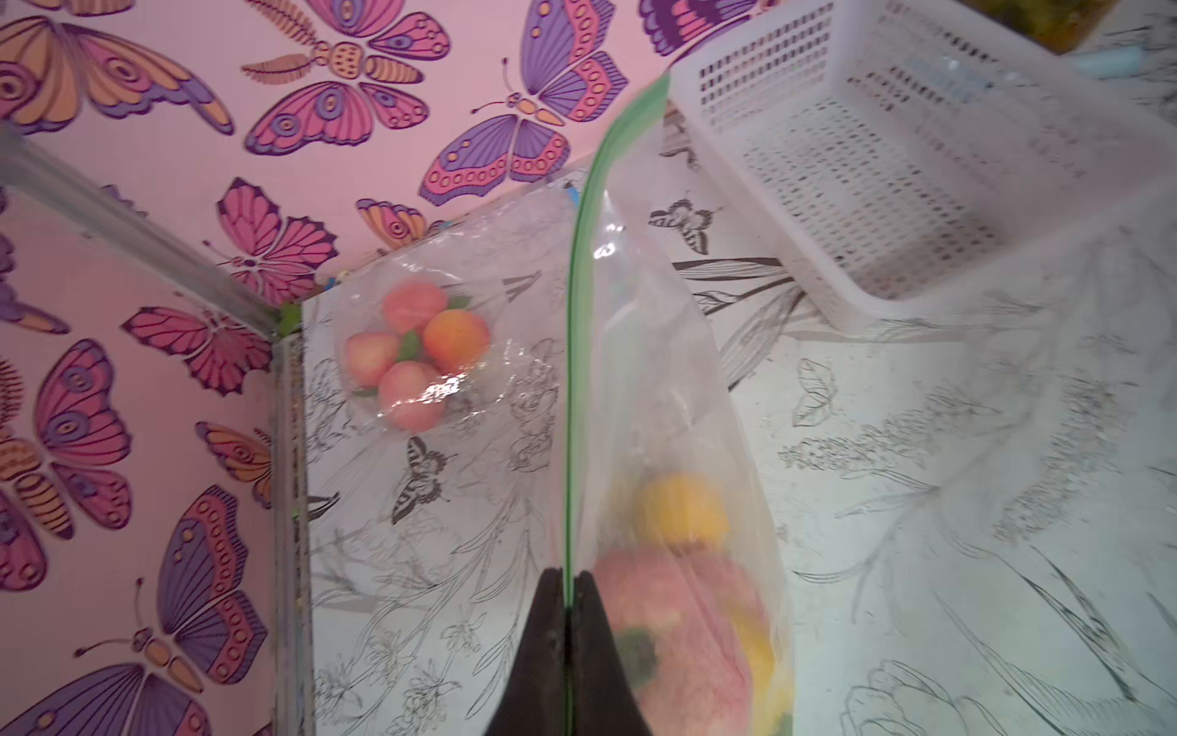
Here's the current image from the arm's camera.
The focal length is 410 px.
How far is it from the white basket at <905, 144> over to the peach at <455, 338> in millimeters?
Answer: approximately 543 millimetres
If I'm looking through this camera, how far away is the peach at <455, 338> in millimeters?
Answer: approximately 441 millimetres
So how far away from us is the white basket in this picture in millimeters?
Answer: approximately 465 millimetres
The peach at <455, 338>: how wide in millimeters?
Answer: approximately 67 millimetres
